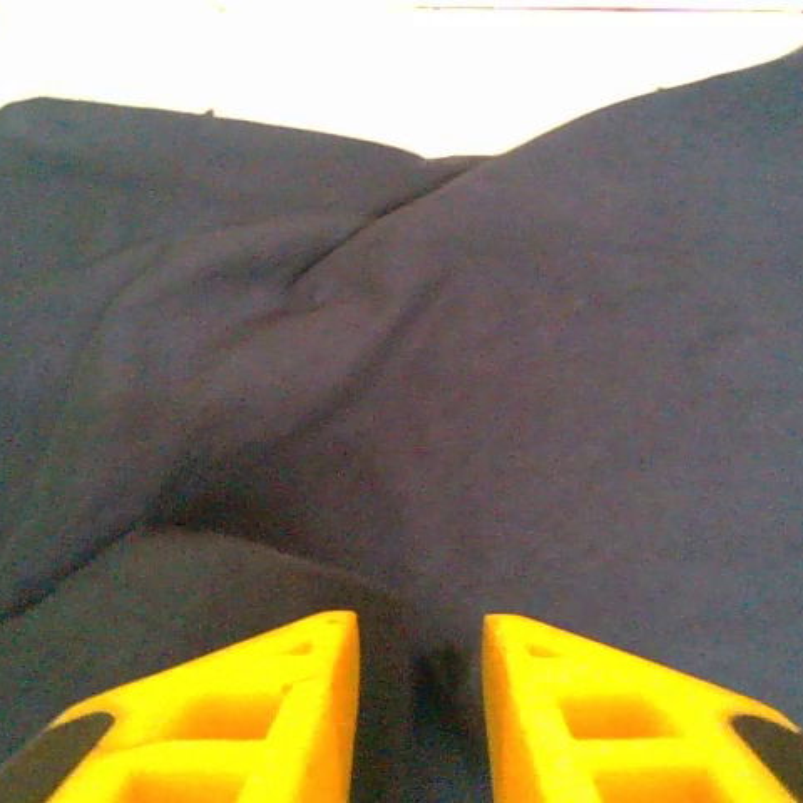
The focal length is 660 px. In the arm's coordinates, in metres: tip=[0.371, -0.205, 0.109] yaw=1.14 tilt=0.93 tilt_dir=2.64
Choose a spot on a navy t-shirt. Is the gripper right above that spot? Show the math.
Navy t-shirt: pixel (581, 368)
Spot straight below the gripper: (380, 690)
Offset right in the picture ≈ 0.067 m
Offset up in the picture ≈ 0.106 m
Picture right, in the arm's axes = (cos(yaw), sin(yaw)) = (cos(1.14), sin(1.14)) = (0.418, 0.909)
Picture up, in the arm's axes = (-sin(yaw), cos(yaw)) = (-0.909, 0.418)
Move = offset right × picture right + offset up × picture up = 0.067 × (0.418, 0.909) + 0.106 × (-0.909, 0.418) = (-0.068, 0.105) m
Target = tip + move = (0.371, -0.205) + (-0.068, 0.105) = (0.303, -0.100) m
Distance to move = √((-0.068)² + 0.105²) = 0.125 m
Lined up (within 0.02 m)? 0.125 ≥ 0.02, so no
